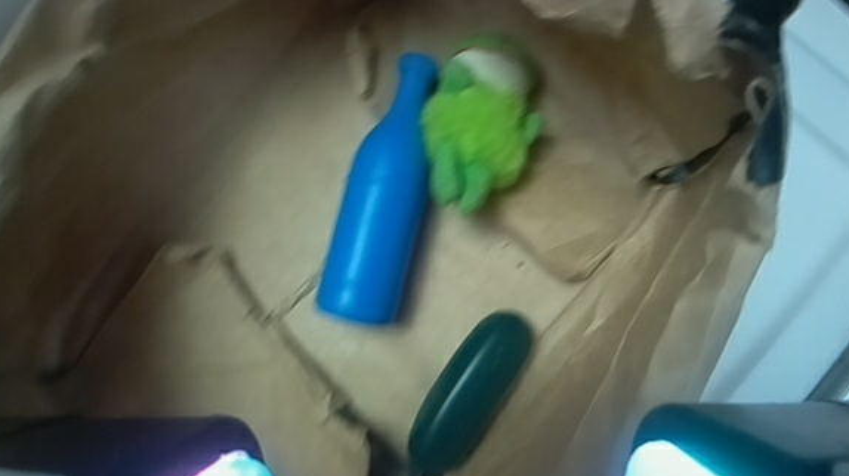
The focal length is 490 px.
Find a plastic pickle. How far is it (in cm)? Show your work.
Position in the image: (471, 391)
Edges: (419, 473), (518, 315)
Size in pixels = sqrt((518 - 419)**2 + (473 - 315)**2) = 186 px
Physical size ~ 7.6 cm
Depth = focal length * physical size / size in pixels = 490 * 7.6 / 186 = 20.0 cm
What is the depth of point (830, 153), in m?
0.192
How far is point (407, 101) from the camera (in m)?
0.196
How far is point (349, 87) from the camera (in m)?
0.218
